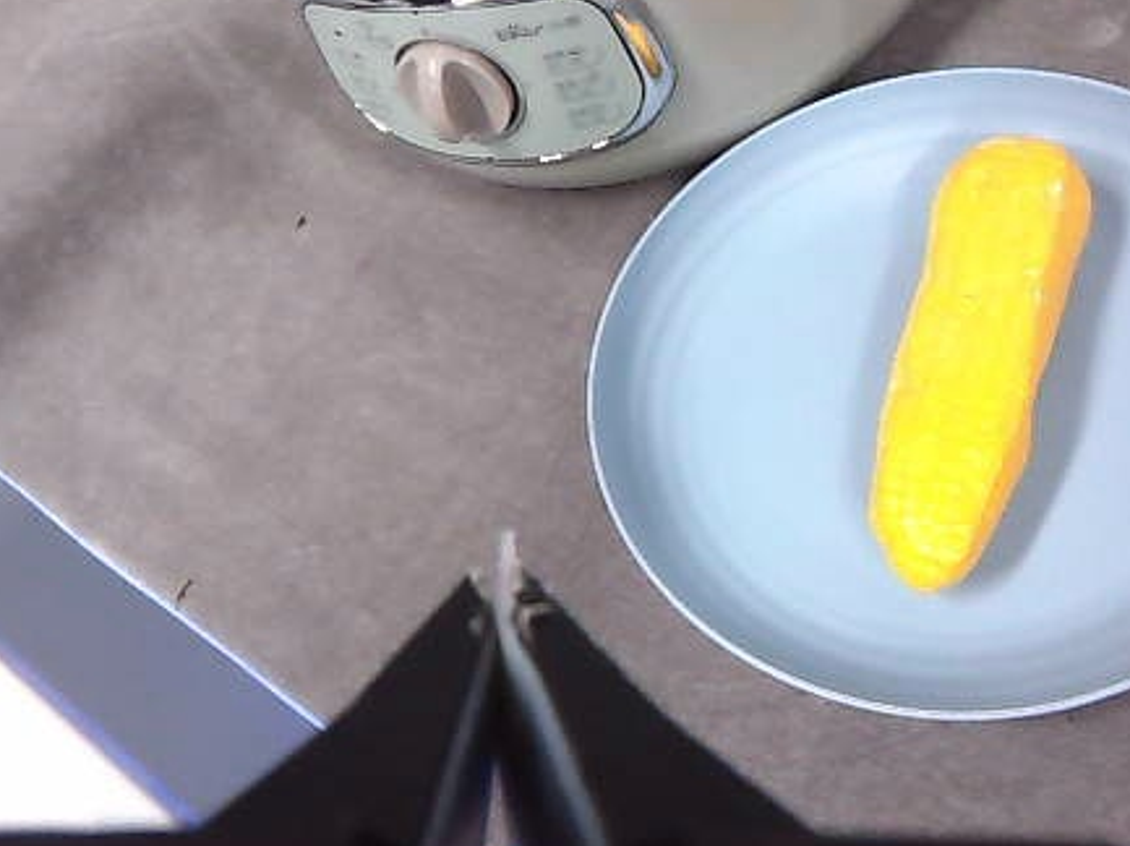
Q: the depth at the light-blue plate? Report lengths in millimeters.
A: About 364 mm.
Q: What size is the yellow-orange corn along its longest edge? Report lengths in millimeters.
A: About 131 mm.
